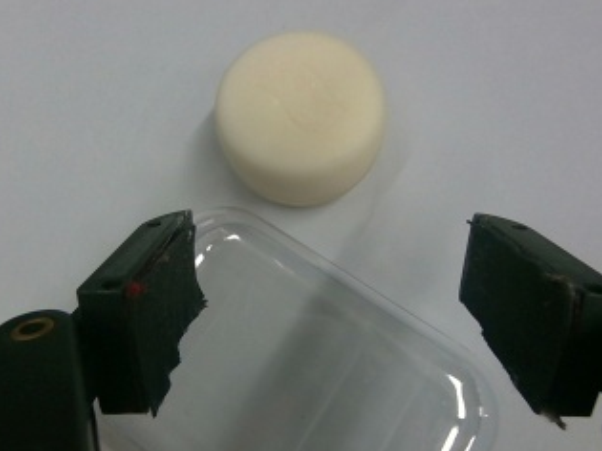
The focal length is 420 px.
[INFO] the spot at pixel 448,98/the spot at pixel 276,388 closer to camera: the spot at pixel 276,388
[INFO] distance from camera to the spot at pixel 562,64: 193 mm
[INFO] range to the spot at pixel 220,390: 157 mm
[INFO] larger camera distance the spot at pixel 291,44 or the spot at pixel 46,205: the spot at pixel 46,205
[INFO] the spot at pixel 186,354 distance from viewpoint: 162 mm
